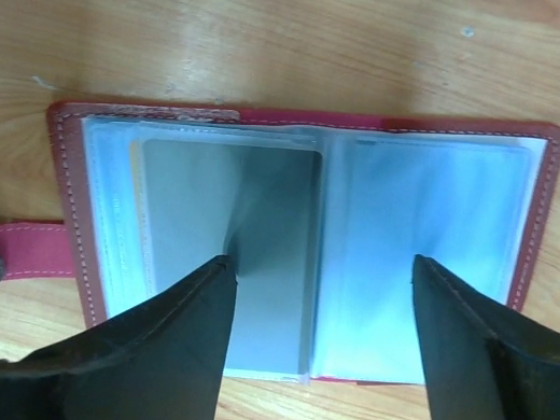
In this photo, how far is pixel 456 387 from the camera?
3.72 inches

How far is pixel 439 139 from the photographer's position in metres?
0.136

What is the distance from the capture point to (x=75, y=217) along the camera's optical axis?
0.158 m

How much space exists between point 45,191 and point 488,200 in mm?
145

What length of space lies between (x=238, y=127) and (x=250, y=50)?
0.023 metres

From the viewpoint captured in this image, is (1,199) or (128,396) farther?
(1,199)

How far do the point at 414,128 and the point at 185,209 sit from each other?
3.02 inches

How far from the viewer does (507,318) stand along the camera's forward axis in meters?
0.089

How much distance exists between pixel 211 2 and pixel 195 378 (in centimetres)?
10.0

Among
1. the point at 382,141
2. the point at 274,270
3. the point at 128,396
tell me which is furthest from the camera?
the point at 274,270

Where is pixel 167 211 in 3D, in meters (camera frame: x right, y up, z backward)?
(-0.036, -0.001, -0.153)

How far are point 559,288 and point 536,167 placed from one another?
5.2cm

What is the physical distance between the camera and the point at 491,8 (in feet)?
0.413

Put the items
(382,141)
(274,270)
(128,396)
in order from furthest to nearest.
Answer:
(274,270) > (382,141) > (128,396)

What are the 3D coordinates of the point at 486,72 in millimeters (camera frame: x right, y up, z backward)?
(62, 41, -133)

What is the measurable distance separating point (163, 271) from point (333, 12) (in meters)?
0.100

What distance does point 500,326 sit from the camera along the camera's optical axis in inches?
3.33

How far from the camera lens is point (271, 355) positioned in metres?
0.172

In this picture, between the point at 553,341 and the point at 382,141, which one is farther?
the point at 382,141

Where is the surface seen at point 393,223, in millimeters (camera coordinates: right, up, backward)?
(37, -4, -146)

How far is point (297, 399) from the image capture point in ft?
0.622

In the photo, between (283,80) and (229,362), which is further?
(229,362)

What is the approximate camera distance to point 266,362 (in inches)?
6.84
